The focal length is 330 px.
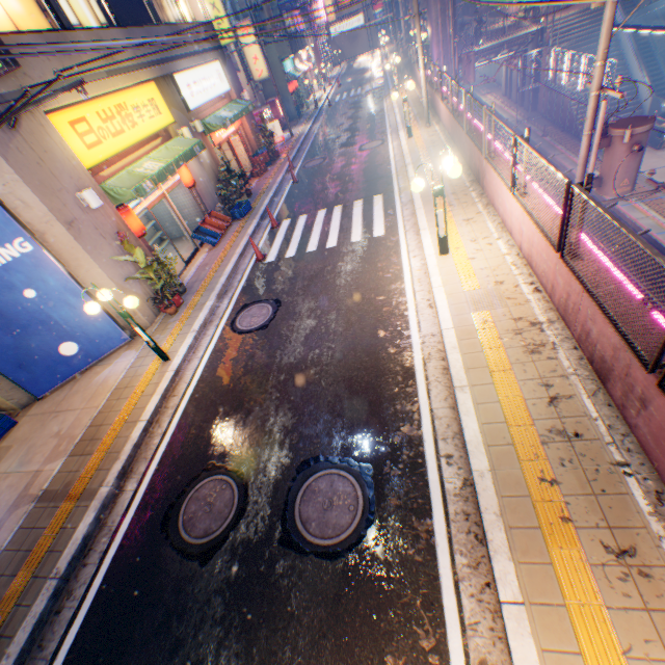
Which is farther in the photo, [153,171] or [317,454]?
[153,171]

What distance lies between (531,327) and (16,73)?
12.1 metres

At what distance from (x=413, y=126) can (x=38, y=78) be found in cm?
1516

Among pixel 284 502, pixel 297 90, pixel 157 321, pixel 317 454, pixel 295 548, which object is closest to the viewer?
pixel 295 548

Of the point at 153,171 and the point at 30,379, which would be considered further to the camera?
the point at 153,171

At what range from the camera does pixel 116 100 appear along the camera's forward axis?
33.6 feet

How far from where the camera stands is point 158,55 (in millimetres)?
12312

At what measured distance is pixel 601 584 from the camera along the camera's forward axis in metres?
3.33

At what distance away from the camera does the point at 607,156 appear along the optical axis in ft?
26.9

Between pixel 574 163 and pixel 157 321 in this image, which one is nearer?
pixel 157 321

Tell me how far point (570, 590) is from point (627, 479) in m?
1.46

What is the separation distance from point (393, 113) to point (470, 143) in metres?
13.5

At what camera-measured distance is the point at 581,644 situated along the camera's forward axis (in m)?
3.08

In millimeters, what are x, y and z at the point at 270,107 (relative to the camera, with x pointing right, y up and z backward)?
(-5099, 18553, -27422)

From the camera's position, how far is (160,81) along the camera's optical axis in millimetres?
12633

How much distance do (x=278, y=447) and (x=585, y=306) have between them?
5.30 metres

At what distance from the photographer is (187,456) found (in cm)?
632

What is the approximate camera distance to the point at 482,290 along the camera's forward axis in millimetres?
6875

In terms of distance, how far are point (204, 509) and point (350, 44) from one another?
261ft

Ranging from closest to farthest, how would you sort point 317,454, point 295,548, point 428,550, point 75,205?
1. point 428,550
2. point 295,548
3. point 317,454
4. point 75,205

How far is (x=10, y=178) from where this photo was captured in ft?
23.3

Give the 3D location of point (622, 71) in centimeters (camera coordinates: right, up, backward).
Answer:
(2096, 1886, -2400)

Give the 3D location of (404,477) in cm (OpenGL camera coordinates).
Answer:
(105, -212, -486)
